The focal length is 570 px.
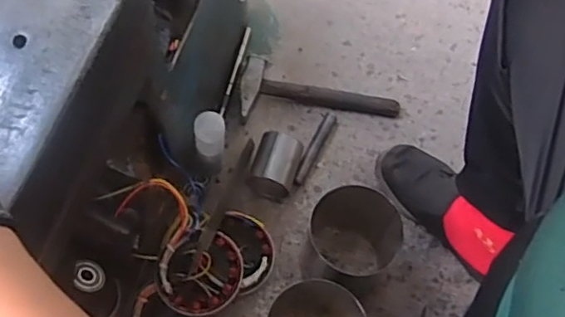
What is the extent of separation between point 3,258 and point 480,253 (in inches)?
25.66

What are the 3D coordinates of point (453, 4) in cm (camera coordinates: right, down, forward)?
(33.7, -30.4, 111.6)

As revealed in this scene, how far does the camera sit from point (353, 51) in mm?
1050

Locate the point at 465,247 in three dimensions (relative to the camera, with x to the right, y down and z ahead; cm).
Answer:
(26.2, 12.8, 81.0)

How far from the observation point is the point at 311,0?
109.9cm

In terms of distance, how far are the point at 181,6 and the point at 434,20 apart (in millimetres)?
547

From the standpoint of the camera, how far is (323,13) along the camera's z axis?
3.569 ft

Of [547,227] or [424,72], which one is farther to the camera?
[424,72]

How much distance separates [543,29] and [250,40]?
2.004ft

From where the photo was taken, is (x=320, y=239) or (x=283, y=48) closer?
(x=320, y=239)

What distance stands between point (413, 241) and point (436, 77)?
0.32m

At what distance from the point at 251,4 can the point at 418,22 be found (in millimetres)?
323

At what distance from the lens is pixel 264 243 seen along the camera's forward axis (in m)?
0.83

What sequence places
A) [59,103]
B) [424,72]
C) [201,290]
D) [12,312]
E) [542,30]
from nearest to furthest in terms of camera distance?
[12,312], [59,103], [542,30], [201,290], [424,72]

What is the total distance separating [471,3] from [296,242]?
609 millimetres

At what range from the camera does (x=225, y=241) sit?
77.9 centimetres

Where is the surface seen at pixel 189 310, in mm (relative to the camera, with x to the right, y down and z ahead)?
(-121, 199, 740)

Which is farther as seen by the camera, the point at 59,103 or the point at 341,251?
the point at 341,251

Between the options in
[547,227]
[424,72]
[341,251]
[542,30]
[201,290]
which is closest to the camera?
[547,227]

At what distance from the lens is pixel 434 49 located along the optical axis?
106.2 cm

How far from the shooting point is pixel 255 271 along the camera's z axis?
80.7cm

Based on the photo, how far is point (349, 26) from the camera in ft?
3.54

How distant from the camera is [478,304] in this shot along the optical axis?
51.8cm
